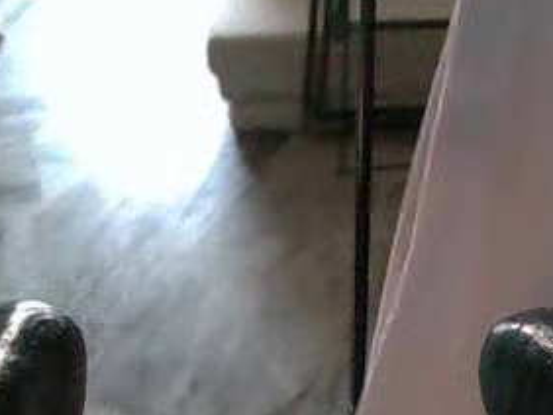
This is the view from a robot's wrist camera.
Estimate how far from the lens the spot at pixel (x=157, y=249) is. Give it in m. Tell me briefly. -> 1.27 m.
Going by depth from the camera, is the spot at pixel (x=504, y=359) the nearer one relative to the spot at pixel (x=128, y=284)? Answer yes or no. -> yes
What is the depth value of the spot at pixel (x=10, y=357)? Give it in m. Tell me briefly. -> Looks like 0.08 m.
How far away does the spot at pixel (x=255, y=382) sit from the point where this was shot? Give it in m. Tell me briefly. -> Estimated at 1.04 m.
i need the depth for the spot at pixel (x=204, y=151)
Give it in m. Tell me briefly. -> 1.53 m or so.
distance camera the spot at pixel (x=148, y=204)
Give it in m. Tell me briefly. -> Close to 1.38 m.
